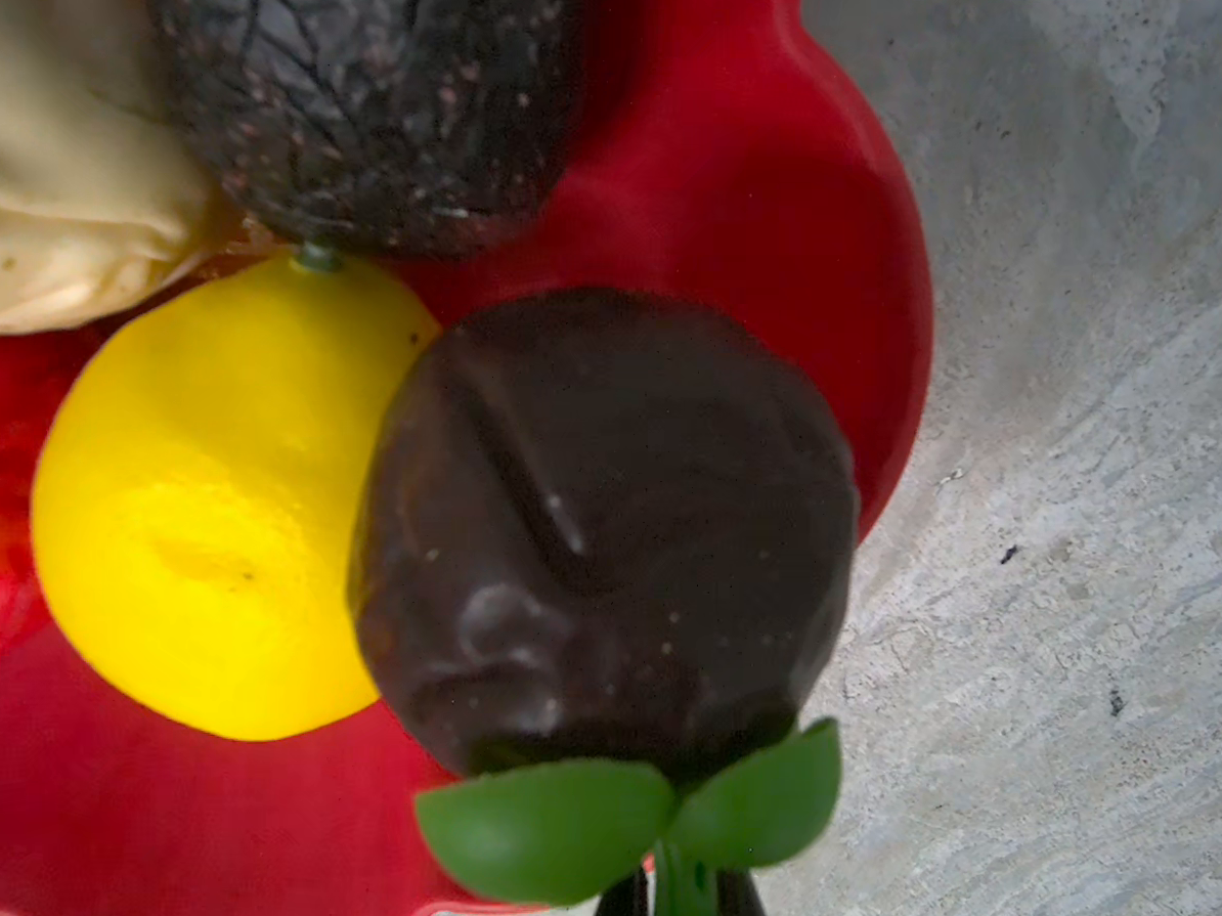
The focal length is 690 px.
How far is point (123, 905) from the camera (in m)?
0.148
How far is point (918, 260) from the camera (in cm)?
10.2
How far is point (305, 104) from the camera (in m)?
0.084
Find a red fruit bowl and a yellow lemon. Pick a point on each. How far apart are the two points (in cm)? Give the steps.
Red fruit bowl: at (208, 864), depth ≈ 15.5 cm
Yellow lemon: at (208, 450), depth ≈ 9.5 cm
Gap across the image ≈ 9.2 cm
Depth gap = 15.5 - 9.5 = 6.0 cm
Straight-line distance = sqrt(gap across the image^2 + depth gap^2) = sqrt(9.2^2 + 6.0^2) = 11.0 cm
